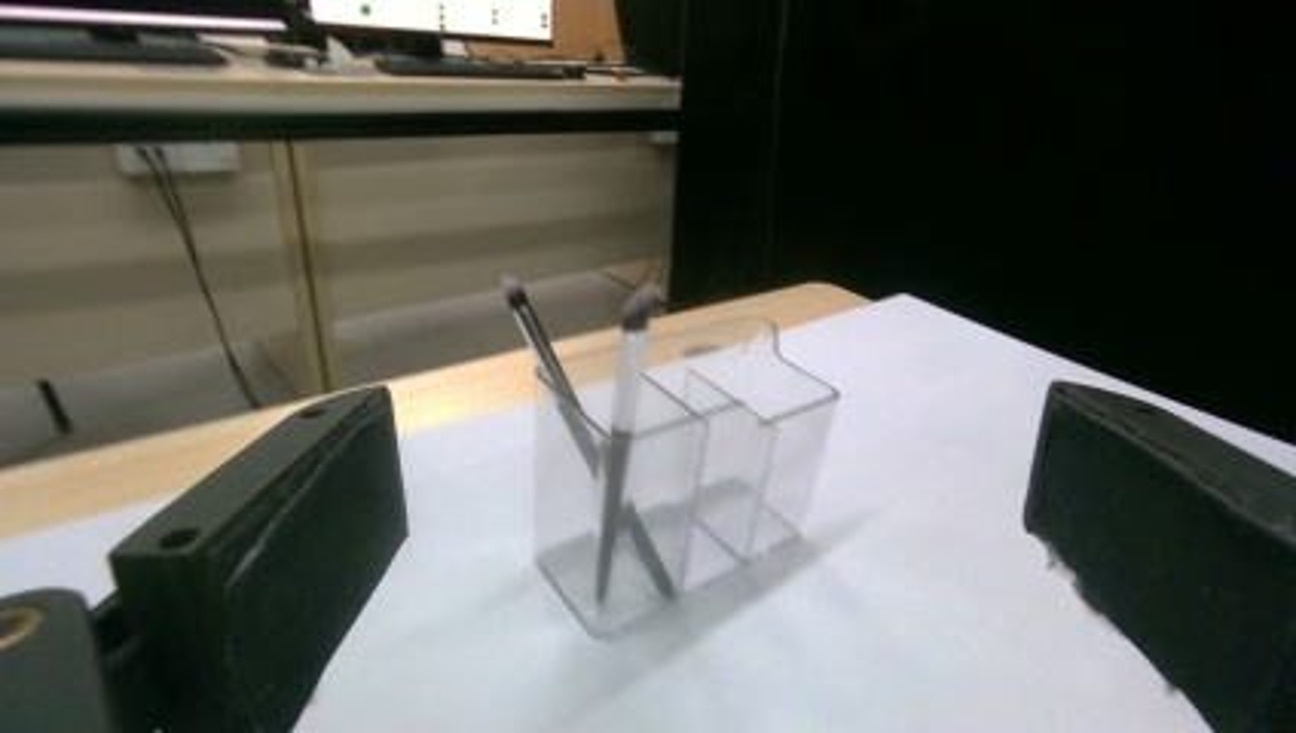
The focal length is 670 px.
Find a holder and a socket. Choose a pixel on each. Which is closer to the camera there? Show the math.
Holder: at (722, 447), depth ≈ 26.2 cm
Socket: at (197, 160), depth ≈ 112.7 cm
Depths: 26.2 < 112.7
Closer to the camera: holder
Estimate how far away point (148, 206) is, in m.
1.12
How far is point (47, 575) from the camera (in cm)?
27.5
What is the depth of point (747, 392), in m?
0.34
